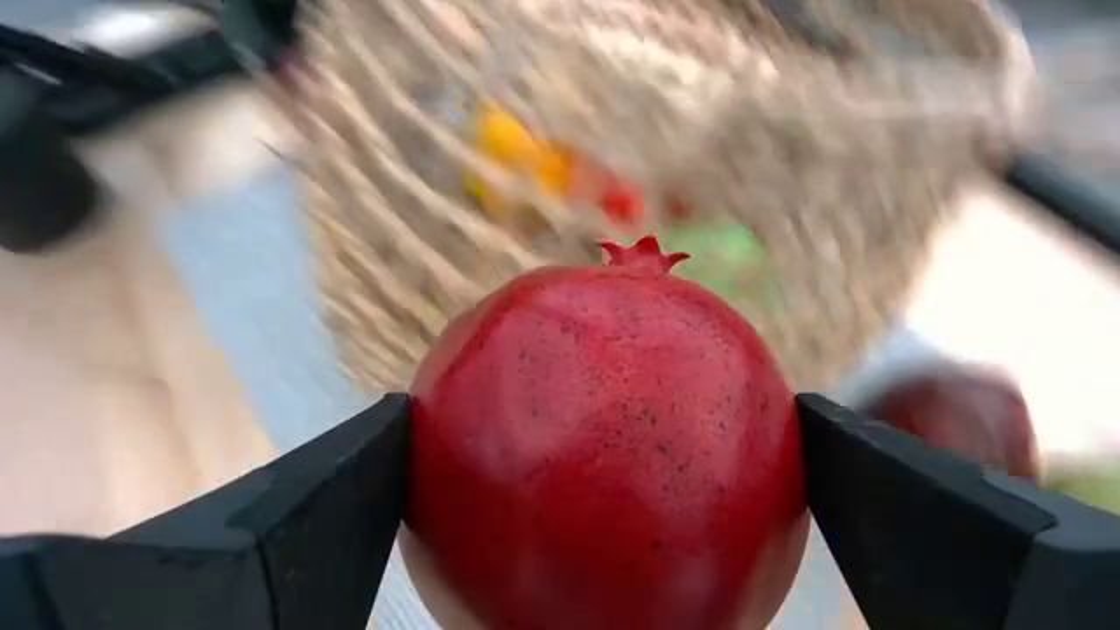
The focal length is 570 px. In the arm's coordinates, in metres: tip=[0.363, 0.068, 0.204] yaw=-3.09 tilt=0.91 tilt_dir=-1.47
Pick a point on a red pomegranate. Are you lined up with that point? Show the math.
Red pomegranate: at (606, 445)
Spot straight below the gripper: (610, 416)
Offset right in the image ≈ -0.002 m
Offset up in the image ≈ -0.014 m
Image right, in the arm's axes = (cos(yaw), sin(yaw)) = (cos(-3.09), sin(-3.09)) = (-0.999, -0.052)
Image up, in the arm's axes = (-sin(yaw), cos(yaw)) = (0.052, -0.999)
Move = offset right · image right + offset up · image up = -0.002 · (-0.999, -0.052) + (-0.014) · (0.052, -0.999) = (0.001, 0.014) m
Goal = tip + move = (0.363, 0.068) + (0.001, 0.014) = (0.364, 0.082) m
Distance to move = √(0.001² + 0.014²) = 0.014 m
Lined up (within 0.02 m)? 0.014 < 0.02, so yes
